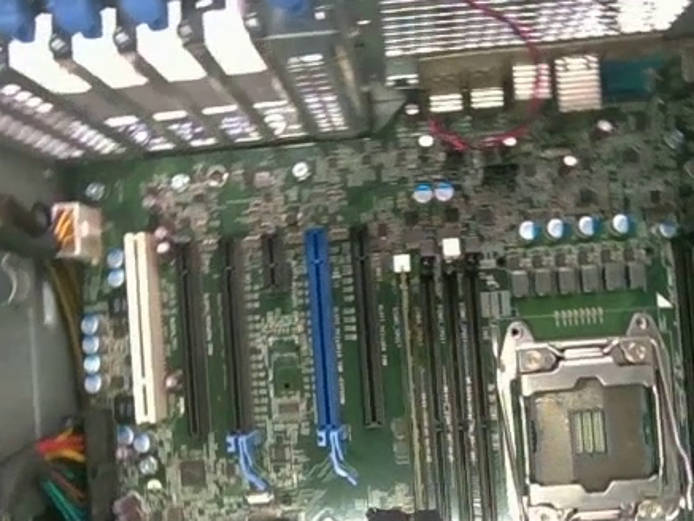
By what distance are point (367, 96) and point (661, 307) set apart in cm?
16.1

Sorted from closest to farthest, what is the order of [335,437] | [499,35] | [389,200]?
[499,35], [335,437], [389,200]

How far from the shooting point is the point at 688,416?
0.266 meters

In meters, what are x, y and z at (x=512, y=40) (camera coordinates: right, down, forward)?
(0.066, -0.087, 0.250)

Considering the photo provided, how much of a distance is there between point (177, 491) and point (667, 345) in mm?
235

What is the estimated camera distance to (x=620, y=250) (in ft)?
0.908

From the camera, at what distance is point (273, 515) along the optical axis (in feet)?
0.928

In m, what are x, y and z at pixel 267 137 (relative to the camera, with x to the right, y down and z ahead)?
(-0.035, -0.055, 0.288)

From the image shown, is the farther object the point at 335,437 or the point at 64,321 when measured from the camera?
the point at 64,321

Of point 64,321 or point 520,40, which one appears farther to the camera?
point 64,321

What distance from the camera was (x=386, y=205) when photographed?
29.1 cm

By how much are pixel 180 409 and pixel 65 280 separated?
0.080 meters

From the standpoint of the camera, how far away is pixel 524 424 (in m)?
0.267

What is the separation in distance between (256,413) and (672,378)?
189 millimetres

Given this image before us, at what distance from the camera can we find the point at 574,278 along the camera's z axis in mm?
276

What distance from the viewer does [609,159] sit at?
0.926 ft

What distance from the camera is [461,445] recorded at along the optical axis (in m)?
0.273

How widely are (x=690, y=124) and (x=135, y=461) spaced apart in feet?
0.985

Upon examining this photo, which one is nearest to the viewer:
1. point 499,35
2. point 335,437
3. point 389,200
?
point 499,35

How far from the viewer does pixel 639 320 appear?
0.898 feet

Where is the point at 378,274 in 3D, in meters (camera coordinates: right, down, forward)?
(0.015, 0.006, 0.288)

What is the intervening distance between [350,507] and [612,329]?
144 mm
